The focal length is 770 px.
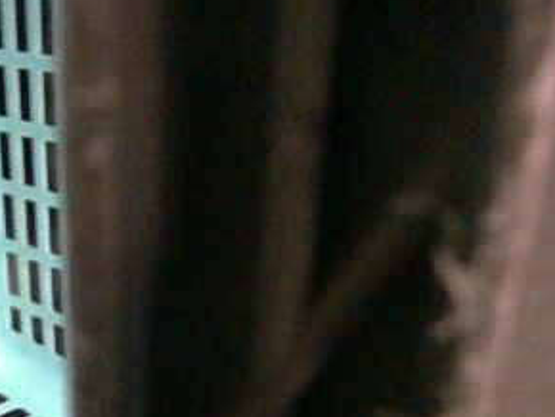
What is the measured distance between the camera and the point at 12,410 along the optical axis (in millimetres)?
313

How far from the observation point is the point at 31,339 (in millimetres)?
329

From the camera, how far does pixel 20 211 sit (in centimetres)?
31.1

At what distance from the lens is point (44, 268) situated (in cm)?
31.3

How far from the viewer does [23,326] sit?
329mm

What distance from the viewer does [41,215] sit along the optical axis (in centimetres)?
30.7

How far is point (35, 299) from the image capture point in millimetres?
335

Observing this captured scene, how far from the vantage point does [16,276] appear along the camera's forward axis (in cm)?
33.4
